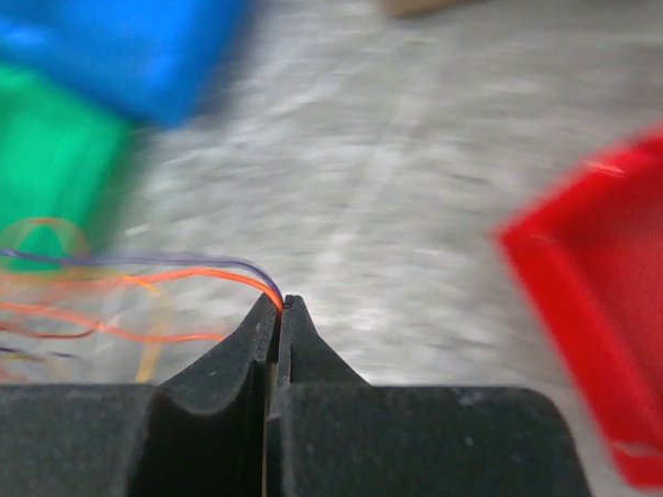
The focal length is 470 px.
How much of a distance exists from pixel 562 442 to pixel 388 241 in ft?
0.812

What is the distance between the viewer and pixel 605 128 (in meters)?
0.260

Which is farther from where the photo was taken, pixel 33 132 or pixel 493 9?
pixel 33 132

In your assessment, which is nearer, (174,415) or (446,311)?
(174,415)

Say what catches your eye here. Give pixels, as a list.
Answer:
- orange strand (177, 275)

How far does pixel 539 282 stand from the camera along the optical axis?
0.717ft

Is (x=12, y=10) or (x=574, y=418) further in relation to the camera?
(x=12, y=10)

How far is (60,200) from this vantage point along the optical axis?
0.989ft

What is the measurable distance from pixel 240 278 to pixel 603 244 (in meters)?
0.204

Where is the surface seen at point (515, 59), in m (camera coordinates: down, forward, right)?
(-0.111, 0.282, 0.107)

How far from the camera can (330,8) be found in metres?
0.324

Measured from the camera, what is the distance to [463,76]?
28.8 centimetres

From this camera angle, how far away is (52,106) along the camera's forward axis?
0.291m

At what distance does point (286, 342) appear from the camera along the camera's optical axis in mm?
100

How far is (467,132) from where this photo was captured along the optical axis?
280mm

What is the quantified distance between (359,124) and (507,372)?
16.7 centimetres

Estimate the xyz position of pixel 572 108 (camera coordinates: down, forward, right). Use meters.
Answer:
(-0.077, 0.267, 0.132)

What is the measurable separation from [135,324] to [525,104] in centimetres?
27.9
